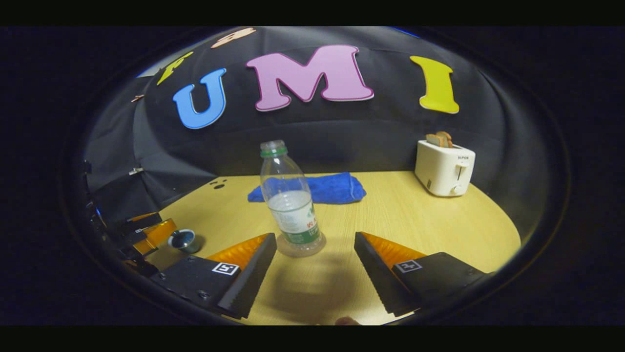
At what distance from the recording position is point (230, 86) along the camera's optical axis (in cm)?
37.6

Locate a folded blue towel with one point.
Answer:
(312, 189)

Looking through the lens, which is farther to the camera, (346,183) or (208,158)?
(208,158)

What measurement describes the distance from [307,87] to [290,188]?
0.366 meters

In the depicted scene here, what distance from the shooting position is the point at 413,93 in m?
0.317

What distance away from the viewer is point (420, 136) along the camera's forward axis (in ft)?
1.349

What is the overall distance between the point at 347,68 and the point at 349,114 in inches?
6.34

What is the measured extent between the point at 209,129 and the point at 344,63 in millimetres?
554

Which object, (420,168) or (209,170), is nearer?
(420,168)

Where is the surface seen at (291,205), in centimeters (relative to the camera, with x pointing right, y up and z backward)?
(-2.8, -3.7, -19.6)

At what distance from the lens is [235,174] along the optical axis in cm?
64.2

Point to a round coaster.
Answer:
(300, 250)

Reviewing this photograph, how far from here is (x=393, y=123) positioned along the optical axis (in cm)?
40.6

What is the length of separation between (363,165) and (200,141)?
690mm

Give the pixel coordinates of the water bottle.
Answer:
(289,200)

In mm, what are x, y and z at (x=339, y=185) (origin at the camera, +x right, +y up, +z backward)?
(75, -16, -442)

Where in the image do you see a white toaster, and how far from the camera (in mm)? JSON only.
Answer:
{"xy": [445, 168], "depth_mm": 282}

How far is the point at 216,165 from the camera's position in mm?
621

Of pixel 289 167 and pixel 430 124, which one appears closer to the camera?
pixel 289 167

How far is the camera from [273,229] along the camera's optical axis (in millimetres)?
309

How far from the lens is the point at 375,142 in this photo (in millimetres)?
464
